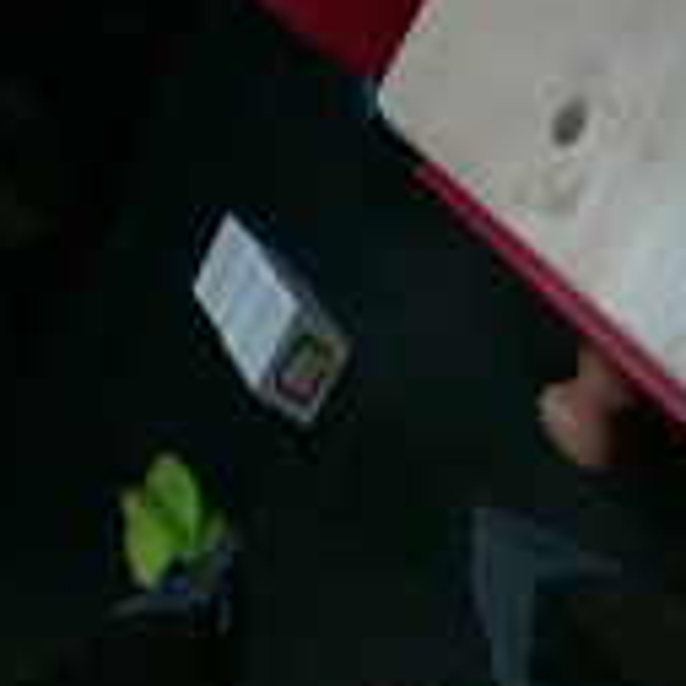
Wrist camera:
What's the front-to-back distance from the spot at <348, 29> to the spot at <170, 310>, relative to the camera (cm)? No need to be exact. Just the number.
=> 19
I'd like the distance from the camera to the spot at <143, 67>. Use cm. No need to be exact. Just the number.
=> 73
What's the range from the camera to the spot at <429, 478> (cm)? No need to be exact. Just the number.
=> 36
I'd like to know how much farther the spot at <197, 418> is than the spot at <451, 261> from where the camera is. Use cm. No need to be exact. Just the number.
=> 12
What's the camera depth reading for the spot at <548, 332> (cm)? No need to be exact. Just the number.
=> 34
